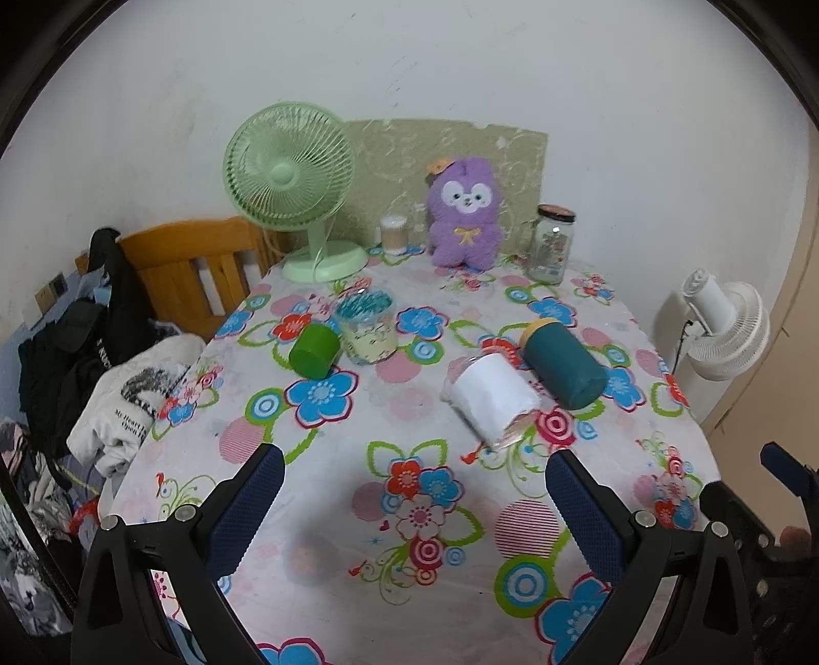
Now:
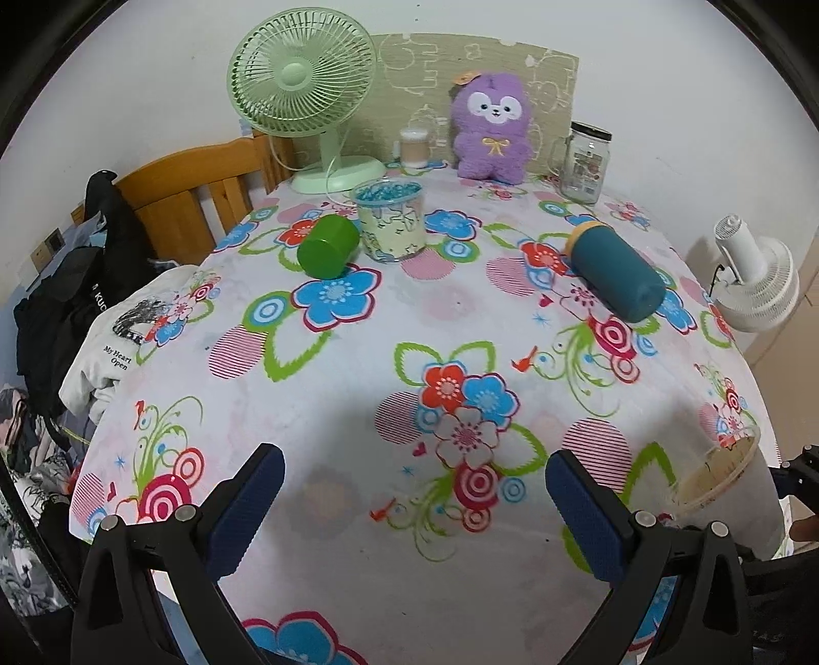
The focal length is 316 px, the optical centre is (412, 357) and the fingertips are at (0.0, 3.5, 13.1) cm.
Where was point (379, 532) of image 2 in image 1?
[354, 583]
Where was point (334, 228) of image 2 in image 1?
[318, 336]
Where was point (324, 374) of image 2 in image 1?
[312, 465]
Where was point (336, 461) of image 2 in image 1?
[321, 531]
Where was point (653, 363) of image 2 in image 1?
[591, 446]
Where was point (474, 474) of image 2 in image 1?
[425, 545]
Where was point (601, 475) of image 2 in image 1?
[529, 546]
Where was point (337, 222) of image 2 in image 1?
[321, 330]
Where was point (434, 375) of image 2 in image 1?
[397, 469]
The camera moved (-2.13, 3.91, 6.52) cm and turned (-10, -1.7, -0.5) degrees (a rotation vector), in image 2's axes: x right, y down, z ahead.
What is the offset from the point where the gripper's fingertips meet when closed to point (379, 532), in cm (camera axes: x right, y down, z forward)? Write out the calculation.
Same point in image 1: (354, 583)
Lens distortion: too large to triangulate
Estimated depth ≈ 15.5 cm
Right of the camera ≈ -1.9 cm
Down from the camera ≈ 9.7 cm
Offset = (right, down, depth) − fingertips = (-1.9, 9.7, 15.5) − (0.0, 3.5, 13.1) = (-1.9, 6.2, 2.4) cm
Between the fingers? no
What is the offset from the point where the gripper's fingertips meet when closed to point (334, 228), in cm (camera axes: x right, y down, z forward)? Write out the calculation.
Same point in image 1: (318, 336)
Lens distortion: too large to triangulate
Estimated depth ≈ 27.4 cm
Right of the camera ≈ -7.4 cm
Down from the camera ≈ -12.2 cm
Offset = (right, down, depth) − fingertips = (-7.4, -12.2, 27.4) − (0.0, 3.5, 13.1) = (-7.4, -15.7, 14.3) cm
Between the fingers? no
